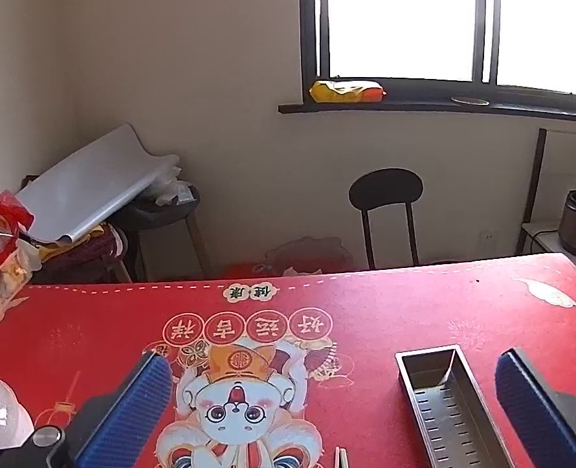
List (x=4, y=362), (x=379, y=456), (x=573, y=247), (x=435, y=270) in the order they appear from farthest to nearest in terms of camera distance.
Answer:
(x=573, y=247), (x=435, y=270), (x=4, y=362), (x=379, y=456)

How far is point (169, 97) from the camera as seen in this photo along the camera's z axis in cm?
130.6

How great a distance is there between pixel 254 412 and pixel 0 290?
63.9 cm

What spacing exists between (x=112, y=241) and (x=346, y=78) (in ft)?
3.282

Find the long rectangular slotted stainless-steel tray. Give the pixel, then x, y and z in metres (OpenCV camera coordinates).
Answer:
(463, 439), at (0.218, 0.265, 0.425)

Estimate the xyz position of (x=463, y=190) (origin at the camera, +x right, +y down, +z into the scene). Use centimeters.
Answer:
(69.5, -17.6, 147.7)

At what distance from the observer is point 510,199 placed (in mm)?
1502

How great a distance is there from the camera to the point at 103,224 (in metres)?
0.990

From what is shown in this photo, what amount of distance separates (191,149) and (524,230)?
1.411 m

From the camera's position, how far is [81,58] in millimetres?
1219

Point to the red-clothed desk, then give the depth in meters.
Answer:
[463,300], 0.676 meters

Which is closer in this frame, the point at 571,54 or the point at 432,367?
the point at 432,367

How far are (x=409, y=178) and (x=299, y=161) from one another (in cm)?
41.3

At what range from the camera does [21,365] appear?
575 millimetres

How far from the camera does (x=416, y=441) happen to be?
1.434ft

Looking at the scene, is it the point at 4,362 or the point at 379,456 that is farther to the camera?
the point at 4,362

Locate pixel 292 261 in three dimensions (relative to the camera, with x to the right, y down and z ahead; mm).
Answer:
(15, 102, 1505)

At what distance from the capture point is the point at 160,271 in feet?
5.103

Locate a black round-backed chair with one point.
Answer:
(387, 188)

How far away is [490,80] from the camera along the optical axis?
138.9 centimetres
